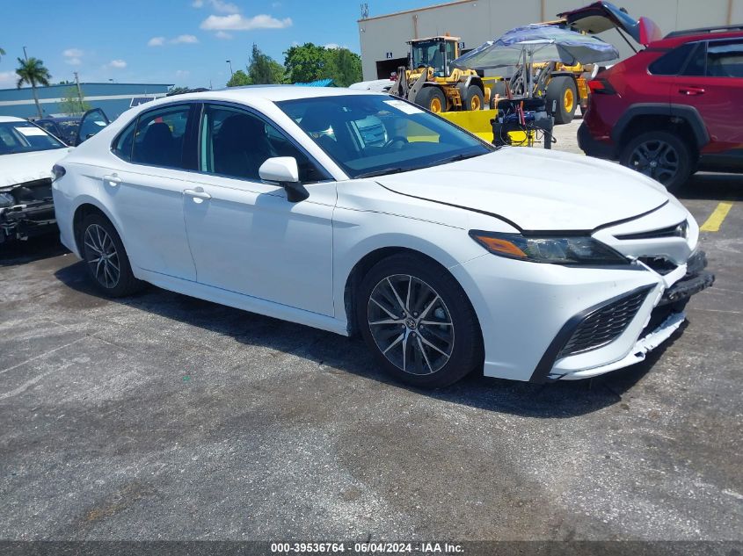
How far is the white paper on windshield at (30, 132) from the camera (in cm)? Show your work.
Opposite edges: (18, 131), (45, 132)
True size ~ 33.9 cm
Size in pixels = sqrt((45 - 18)**2 + (132 - 131)**2) = 27 px
Focal length ~ 650 px
Distance = focal length * true size / size in pixels = 650 * 33.9 / 27 = 816.1 cm
